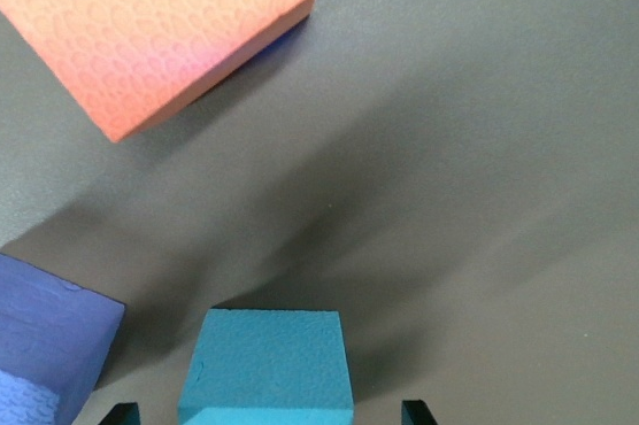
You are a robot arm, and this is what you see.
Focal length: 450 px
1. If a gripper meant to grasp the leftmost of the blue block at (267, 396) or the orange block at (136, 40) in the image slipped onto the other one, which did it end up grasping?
the blue block
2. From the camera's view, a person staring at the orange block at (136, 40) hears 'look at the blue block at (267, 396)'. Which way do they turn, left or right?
right
